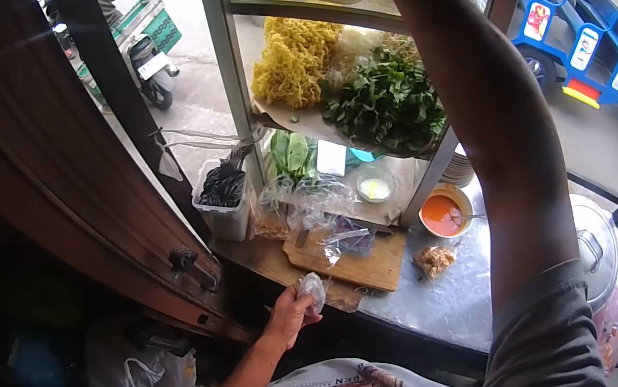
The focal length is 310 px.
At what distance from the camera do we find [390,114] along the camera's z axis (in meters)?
0.500

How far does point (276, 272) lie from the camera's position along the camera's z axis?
27.80 inches

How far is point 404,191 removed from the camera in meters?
0.775

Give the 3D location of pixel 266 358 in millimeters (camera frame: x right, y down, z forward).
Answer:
(-66, 281, 467)

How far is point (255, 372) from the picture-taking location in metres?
0.455

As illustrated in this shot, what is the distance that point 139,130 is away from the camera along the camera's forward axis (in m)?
0.423

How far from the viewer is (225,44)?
0.404m

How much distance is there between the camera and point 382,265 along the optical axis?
0.693m

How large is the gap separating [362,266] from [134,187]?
50.8 cm

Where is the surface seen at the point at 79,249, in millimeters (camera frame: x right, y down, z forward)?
(-178, 51, 192)

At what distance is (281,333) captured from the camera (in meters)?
0.485

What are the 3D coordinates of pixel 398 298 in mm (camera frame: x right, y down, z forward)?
(210, 247, 674)

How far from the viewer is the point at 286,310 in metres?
0.512
